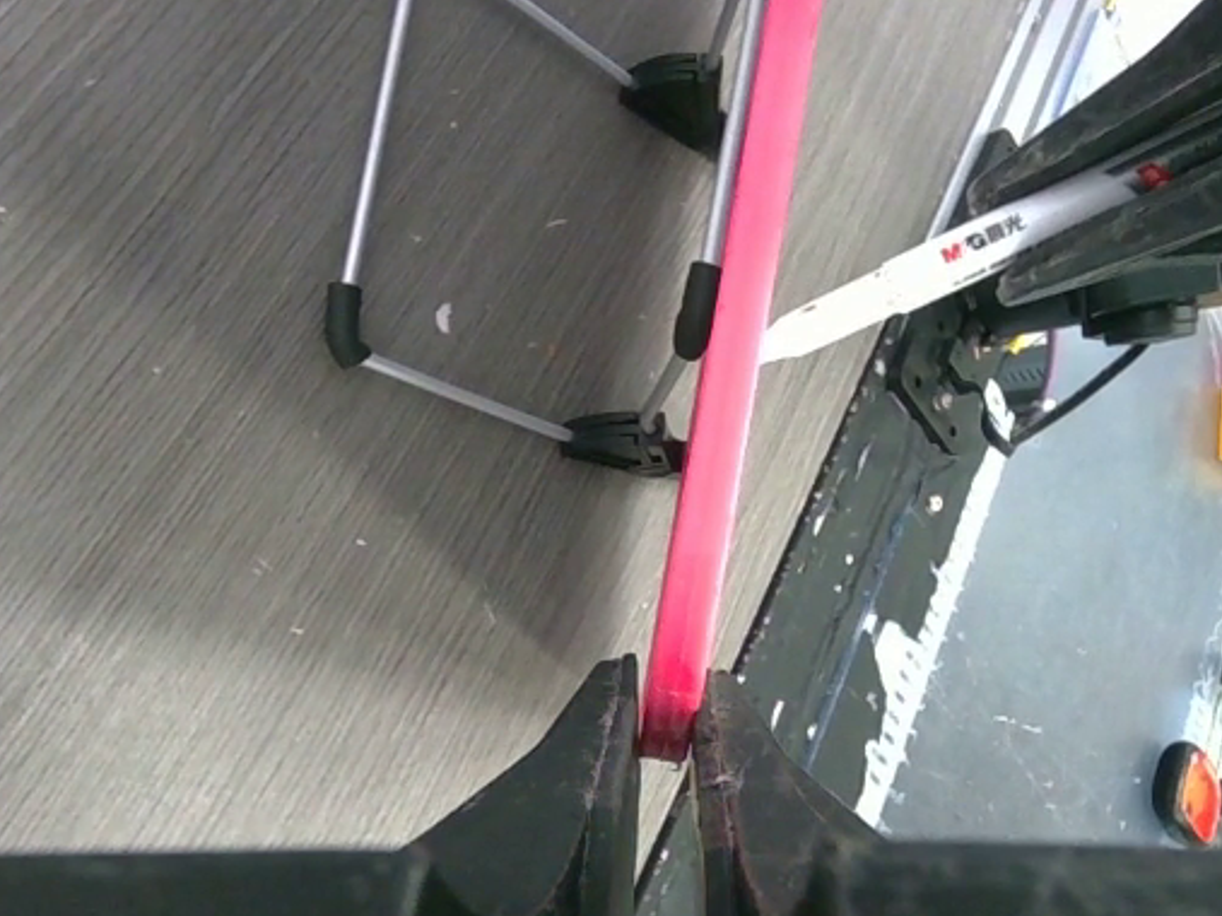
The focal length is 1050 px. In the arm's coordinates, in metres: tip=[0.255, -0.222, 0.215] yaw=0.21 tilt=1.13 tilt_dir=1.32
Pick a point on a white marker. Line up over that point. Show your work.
White marker: pixel (972, 251)
Going straight down, the gripper lands at: (186, 660)
Offset right in the picture ≈ 0.060 m
Offset up in the picture ≈ 0.074 m
Picture right, in the arm's axes = (cos(yaw), sin(yaw)) = (cos(0.21), sin(0.21)) = (0.978, 0.208)
Picture up, in the arm's axes = (-sin(yaw), cos(yaw)) = (-0.208, 0.978)
Move = offset right × picture right + offset up × picture up = 0.060 × (0.978, 0.208) + 0.074 × (-0.208, 0.978) = (0.043, 0.085) m
New position = tip + move = (0.255, -0.222) + (0.043, 0.085) = (0.298, -0.137) m
Length of the move = √(0.043² + 0.085²) = 0.095 m
Lined up before moving (within 0.02 m)? 0.095 ≥ 0.02, so no
